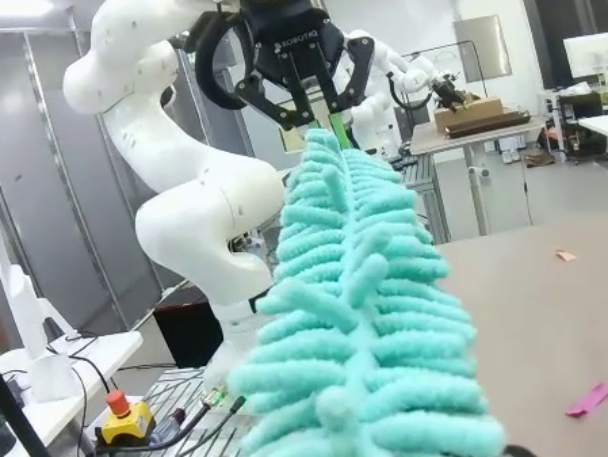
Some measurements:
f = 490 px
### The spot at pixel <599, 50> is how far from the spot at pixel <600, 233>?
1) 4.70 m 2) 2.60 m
1)

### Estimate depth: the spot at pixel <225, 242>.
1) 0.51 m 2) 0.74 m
2)

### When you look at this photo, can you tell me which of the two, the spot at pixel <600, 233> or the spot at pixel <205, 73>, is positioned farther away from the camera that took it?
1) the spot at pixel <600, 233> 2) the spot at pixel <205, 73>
1)

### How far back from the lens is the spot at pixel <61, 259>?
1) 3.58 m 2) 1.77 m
1)

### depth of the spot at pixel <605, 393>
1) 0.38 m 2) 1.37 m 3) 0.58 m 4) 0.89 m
1)

